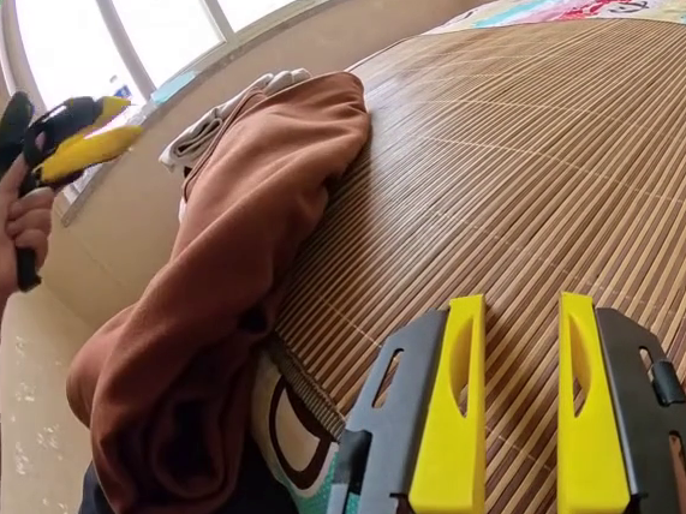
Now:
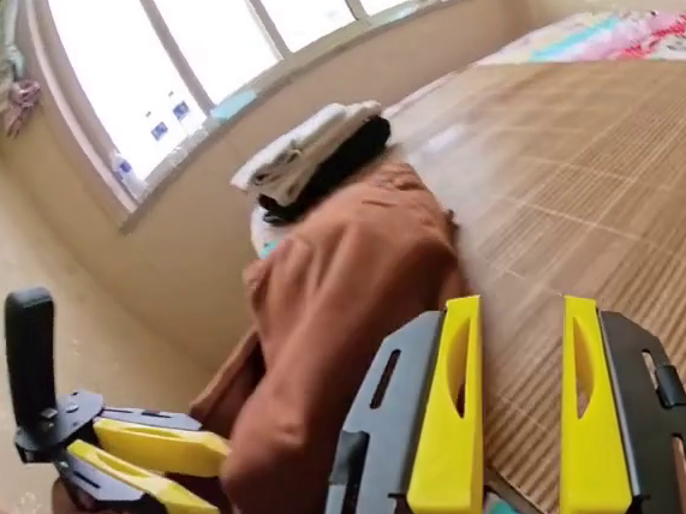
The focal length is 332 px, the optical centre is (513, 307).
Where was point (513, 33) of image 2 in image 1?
[460, 8]
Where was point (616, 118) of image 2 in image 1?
[541, 62]
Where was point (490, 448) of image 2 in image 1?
[343, 395]
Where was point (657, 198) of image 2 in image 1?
[570, 121]
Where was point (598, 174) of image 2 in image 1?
[510, 107]
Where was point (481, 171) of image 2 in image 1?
[392, 119]
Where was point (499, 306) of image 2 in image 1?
[377, 237]
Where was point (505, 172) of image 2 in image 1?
[415, 116]
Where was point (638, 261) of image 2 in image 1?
[539, 177]
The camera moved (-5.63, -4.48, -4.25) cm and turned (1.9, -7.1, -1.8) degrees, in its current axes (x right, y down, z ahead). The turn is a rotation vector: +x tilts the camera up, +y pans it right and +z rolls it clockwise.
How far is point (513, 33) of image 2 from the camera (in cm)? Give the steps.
Match in image 1: (460, 8)
Lens distortion: too large to triangulate
Depth: about 146.9 cm
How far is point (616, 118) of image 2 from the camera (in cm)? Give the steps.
Match in image 1: (541, 62)
Lens distortion: too large to triangulate
Depth: about 43.6 cm
